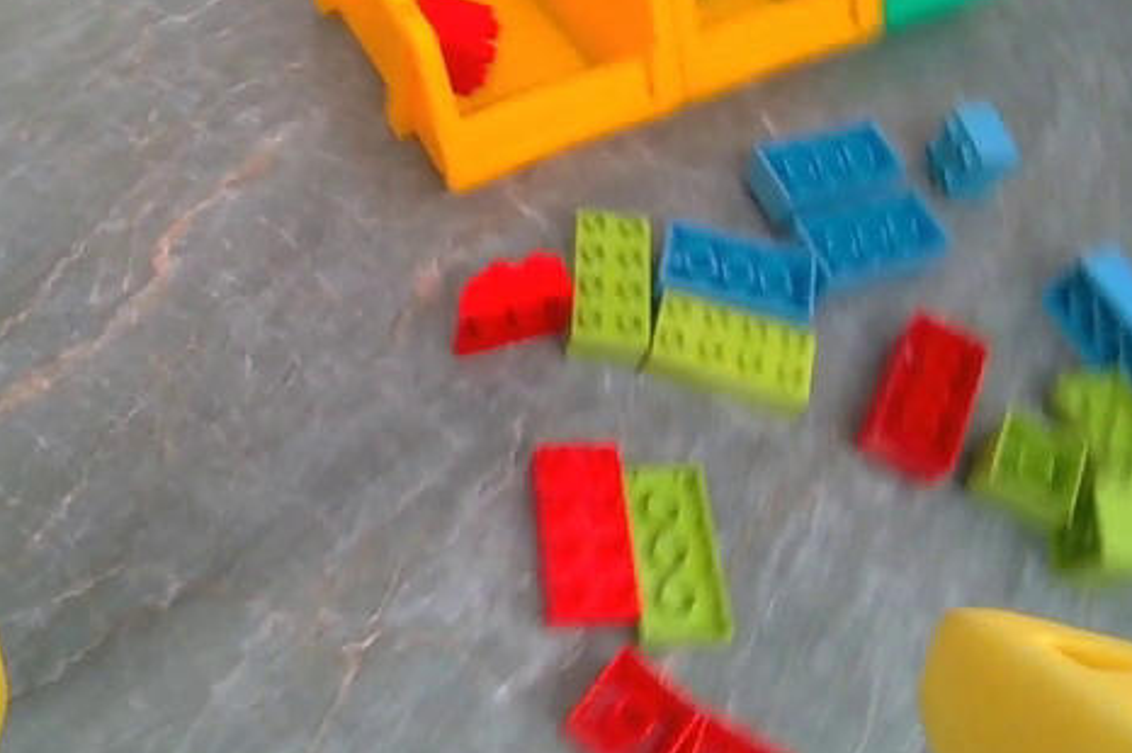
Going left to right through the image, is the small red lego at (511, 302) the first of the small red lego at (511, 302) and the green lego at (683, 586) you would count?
Yes.
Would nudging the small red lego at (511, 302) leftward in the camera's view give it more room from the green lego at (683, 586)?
Yes.
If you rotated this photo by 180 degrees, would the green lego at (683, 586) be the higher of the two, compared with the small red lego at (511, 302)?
Yes.
